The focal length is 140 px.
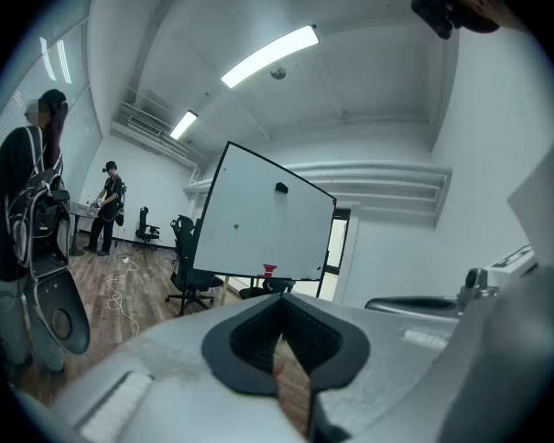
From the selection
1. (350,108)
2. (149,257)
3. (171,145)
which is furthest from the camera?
(171,145)

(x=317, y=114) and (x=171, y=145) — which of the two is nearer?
(x=317, y=114)

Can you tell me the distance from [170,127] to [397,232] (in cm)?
481.2

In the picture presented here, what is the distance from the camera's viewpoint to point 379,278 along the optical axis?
4.325ft

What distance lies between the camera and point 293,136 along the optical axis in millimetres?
2259

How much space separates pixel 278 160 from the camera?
233.5 centimetres

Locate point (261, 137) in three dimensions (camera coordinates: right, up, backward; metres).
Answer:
(-0.337, 1.831, -2.728)

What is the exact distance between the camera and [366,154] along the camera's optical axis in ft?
4.899

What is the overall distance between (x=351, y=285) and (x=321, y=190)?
1191 mm

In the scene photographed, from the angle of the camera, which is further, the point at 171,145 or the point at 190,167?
the point at 190,167

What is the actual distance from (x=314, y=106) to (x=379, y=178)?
1.532m

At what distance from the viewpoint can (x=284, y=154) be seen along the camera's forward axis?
229.4 cm

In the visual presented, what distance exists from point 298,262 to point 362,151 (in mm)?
1612

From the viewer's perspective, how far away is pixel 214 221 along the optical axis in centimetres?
84.6

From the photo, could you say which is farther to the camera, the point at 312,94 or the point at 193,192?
the point at 193,192

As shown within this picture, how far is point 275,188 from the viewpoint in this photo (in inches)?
42.69

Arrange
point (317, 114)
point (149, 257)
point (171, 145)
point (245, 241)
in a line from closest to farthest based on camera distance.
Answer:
point (245, 241)
point (317, 114)
point (149, 257)
point (171, 145)

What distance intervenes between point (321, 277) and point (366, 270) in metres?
0.585

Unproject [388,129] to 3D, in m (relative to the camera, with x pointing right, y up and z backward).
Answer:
(1.492, 1.227, -1.339)

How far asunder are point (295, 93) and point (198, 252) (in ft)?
7.848

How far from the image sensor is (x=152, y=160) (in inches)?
114.47

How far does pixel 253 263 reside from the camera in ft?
3.247

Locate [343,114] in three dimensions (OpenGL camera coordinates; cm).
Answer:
(101.3, 161.4, -166.1)
